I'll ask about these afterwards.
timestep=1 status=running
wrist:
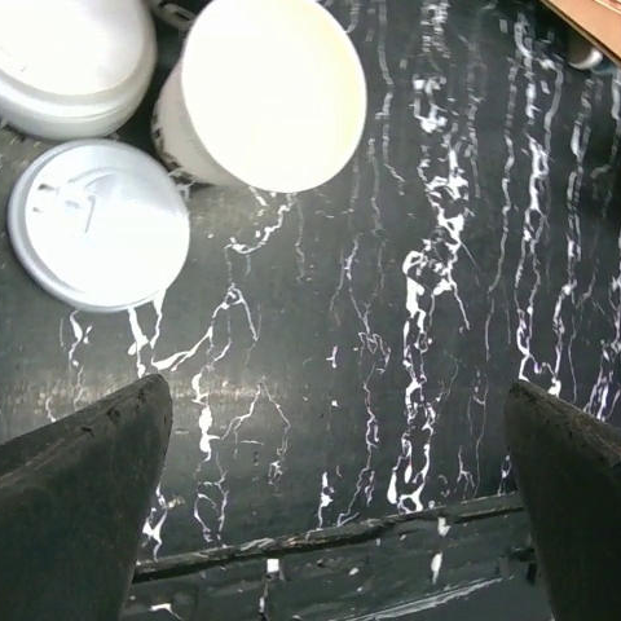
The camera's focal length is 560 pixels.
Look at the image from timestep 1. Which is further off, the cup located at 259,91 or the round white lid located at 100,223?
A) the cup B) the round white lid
B
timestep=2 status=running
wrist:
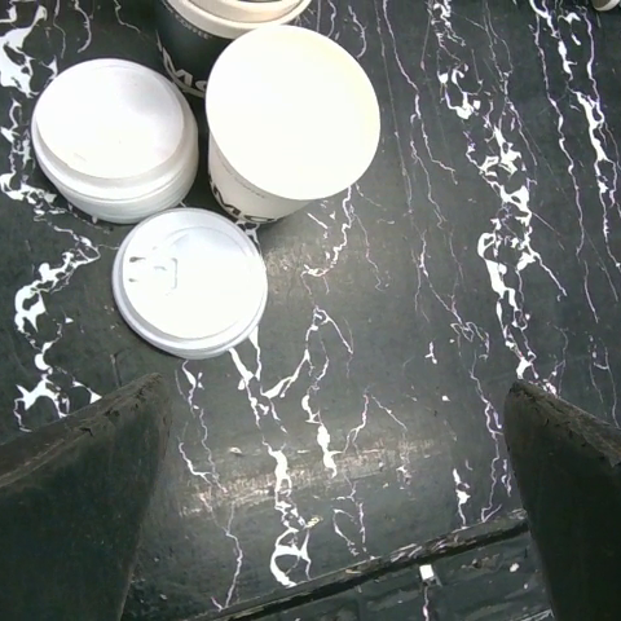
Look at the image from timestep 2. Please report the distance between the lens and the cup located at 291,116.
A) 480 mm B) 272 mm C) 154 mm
B
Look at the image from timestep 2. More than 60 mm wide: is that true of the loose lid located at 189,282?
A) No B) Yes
B
